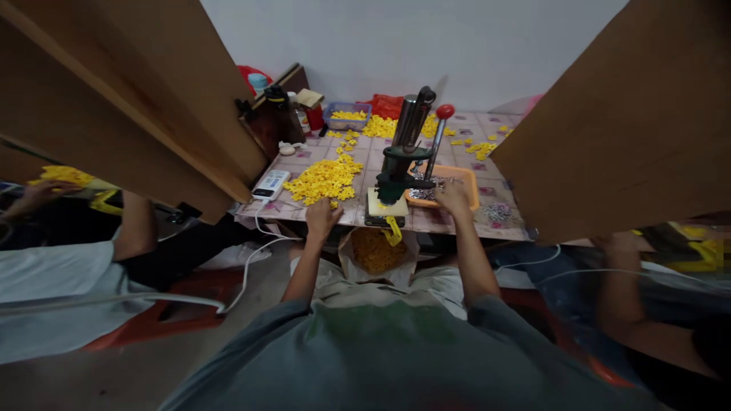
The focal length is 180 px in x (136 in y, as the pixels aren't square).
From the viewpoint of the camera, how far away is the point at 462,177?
2.010ft

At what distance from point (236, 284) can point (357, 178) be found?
1.04 metres

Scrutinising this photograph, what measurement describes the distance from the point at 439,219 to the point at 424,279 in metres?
0.30

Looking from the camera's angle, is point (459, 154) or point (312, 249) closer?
point (312, 249)

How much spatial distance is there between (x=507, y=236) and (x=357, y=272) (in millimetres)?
537

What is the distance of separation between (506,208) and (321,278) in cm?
67.1

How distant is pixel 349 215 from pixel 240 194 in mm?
337

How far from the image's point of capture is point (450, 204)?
451 millimetres

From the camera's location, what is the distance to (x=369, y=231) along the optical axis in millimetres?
1002

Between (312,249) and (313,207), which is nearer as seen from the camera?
(312,249)

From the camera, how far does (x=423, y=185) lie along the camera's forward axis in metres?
0.41

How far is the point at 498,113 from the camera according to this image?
939mm

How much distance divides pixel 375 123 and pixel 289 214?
2.157 feet

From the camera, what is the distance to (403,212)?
0.50m

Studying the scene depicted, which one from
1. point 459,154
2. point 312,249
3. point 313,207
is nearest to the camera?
point 312,249

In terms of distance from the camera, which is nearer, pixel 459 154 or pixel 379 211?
pixel 379 211

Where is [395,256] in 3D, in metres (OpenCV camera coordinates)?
(0.179, 0.374, 0.940)

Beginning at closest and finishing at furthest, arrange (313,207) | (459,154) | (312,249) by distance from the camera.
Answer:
(312,249)
(313,207)
(459,154)

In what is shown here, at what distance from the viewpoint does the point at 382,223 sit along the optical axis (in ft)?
1.69

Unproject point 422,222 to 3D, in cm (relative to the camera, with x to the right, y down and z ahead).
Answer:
(18.0, 7.9, 53.2)

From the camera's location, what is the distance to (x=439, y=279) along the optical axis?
614 mm

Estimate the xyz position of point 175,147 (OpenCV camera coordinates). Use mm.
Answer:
(-361, -142, 346)

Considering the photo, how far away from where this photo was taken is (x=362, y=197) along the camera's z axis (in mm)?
583
